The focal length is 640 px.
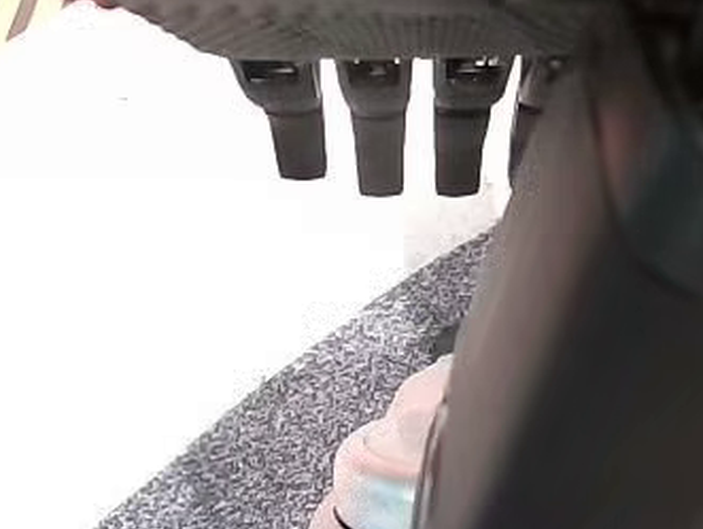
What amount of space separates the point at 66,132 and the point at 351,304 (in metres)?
0.314

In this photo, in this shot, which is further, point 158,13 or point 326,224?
point 326,224

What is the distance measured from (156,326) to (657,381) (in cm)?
54.1

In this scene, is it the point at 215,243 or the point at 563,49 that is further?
the point at 215,243

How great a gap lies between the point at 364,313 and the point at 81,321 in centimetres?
24.3

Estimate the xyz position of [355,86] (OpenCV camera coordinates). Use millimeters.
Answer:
(1, -46, 165)

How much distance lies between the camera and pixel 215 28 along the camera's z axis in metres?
0.079

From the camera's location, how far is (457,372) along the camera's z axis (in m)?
0.089

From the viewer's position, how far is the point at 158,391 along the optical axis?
553mm

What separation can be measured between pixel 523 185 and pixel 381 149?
0.501 feet

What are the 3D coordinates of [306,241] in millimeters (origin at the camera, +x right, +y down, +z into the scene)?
(-37, -21, 555)

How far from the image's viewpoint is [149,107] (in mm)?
602

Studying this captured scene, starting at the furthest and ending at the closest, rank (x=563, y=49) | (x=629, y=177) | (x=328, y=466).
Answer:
(x=328, y=466), (x=563, y=49), (x=629, y=177)

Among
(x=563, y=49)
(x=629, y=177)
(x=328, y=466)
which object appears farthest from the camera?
(x=328, y=466)

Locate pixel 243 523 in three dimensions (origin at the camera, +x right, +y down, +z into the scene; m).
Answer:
(-0.082, 0.199, 0.520)

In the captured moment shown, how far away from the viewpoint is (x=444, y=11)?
0.209 ft

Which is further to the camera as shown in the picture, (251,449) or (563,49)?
(251,449)

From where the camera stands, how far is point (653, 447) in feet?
0.216

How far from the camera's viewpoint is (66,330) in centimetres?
57.5

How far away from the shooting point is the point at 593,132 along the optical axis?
57 mm

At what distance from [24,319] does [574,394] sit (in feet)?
1.966

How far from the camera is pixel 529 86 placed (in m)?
0.126

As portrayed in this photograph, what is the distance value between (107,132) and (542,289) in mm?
605
